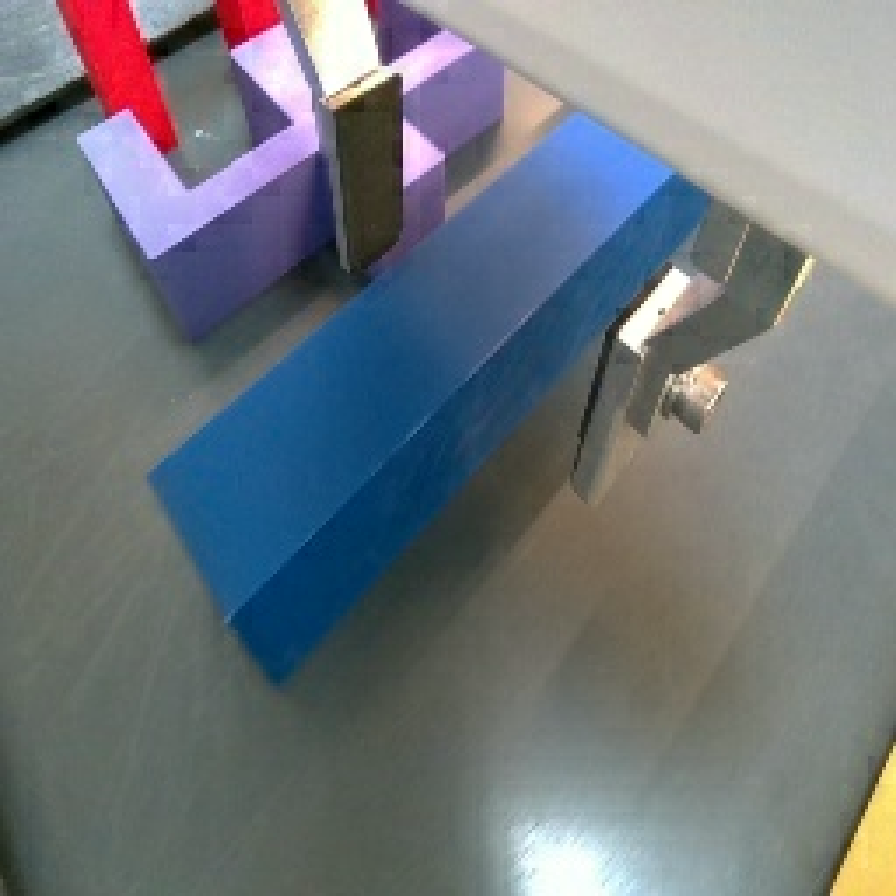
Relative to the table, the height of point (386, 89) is 58 millimetres.
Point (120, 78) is 28 millimetres above the table.
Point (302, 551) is 35 millimetres above the table.
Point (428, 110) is 20 millimetres above the table.
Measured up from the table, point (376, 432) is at 37 millimetres.
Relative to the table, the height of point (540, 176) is 37 millimetres.
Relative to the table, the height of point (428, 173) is 29 millimetres.
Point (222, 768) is 0 millimetres above the table.
